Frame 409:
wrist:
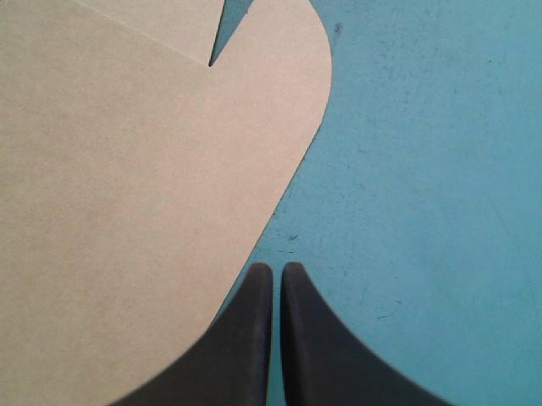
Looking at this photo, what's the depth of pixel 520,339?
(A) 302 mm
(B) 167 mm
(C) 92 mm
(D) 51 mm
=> A
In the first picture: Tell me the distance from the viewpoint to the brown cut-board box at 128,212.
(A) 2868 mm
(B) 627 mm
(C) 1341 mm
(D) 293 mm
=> D
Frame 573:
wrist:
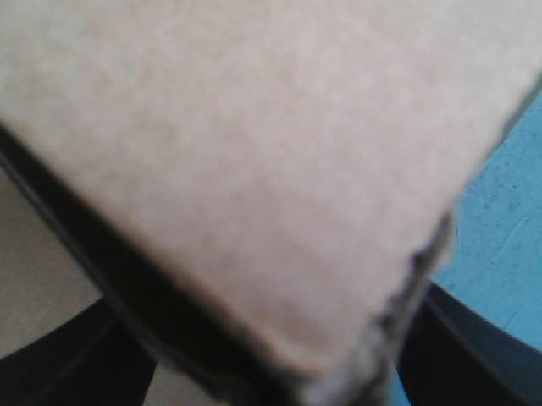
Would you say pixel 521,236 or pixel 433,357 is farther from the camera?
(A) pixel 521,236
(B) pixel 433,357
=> A
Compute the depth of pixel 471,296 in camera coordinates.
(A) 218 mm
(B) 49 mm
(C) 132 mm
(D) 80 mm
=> A
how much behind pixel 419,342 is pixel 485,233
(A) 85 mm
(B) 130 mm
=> B
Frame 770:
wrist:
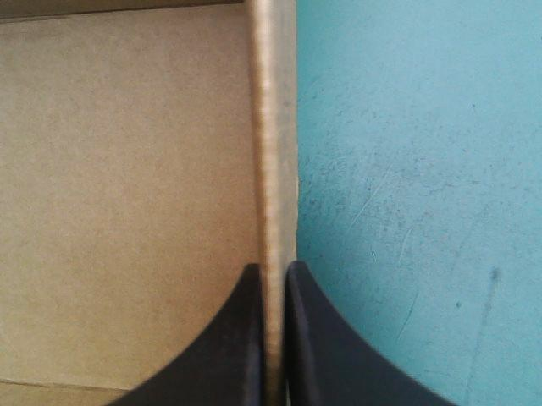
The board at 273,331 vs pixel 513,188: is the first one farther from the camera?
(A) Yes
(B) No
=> B
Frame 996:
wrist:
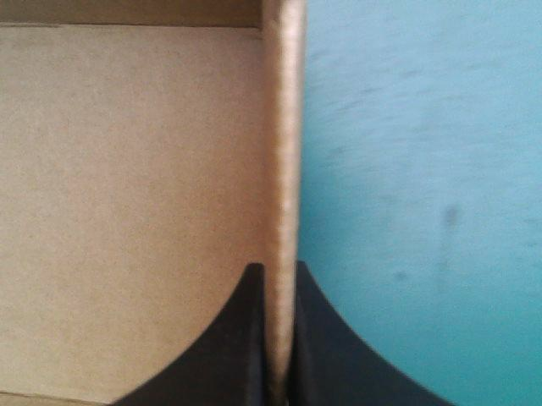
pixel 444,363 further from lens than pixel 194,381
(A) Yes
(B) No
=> A
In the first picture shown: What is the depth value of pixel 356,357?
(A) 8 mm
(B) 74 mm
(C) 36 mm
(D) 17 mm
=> B
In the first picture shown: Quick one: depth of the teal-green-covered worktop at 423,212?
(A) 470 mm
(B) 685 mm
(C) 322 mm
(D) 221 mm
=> C
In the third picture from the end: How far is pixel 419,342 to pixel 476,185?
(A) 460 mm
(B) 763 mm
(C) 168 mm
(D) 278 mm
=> C
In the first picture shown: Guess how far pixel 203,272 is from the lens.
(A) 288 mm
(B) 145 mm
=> A
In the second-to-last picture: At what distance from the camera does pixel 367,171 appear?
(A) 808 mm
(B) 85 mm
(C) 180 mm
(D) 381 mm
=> D
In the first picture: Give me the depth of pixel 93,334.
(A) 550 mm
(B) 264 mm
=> B
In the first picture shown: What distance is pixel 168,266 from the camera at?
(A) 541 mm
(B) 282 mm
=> B
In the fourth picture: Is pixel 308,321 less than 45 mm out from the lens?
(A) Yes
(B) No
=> B
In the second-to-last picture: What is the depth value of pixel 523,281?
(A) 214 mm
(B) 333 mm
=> B
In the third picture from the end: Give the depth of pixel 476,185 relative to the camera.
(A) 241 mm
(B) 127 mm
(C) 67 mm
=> A
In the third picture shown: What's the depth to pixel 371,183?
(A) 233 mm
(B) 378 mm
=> B
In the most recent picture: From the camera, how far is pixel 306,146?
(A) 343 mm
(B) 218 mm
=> B
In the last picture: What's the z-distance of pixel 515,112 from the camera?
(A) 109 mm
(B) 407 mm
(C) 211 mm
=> C
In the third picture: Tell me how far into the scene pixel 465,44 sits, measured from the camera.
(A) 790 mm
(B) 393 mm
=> B
